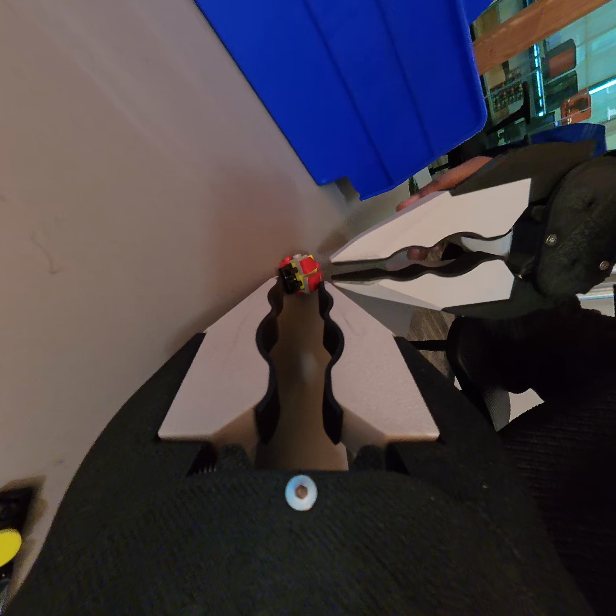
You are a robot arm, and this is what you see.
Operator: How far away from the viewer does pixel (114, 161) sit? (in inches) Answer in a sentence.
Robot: The distance from the camera to pixel (114, 161) is 4.0 in.
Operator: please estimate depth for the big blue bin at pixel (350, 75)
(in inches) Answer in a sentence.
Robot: From the look of it, the big blue bin at pixel (350, 75) is 5.1 in from the camera.
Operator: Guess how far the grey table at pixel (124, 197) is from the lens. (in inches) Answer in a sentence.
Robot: In this image, the depth of the grey table at pixel (124, 197) is roughly 4.1 in.
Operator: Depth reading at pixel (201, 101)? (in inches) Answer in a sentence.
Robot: In this image, the depth of pixel (201, 101) is roughly 5.2 in.
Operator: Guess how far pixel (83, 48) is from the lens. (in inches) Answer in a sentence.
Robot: The estimated depth of pixel (83, 48) from the camera is 3.9 in.
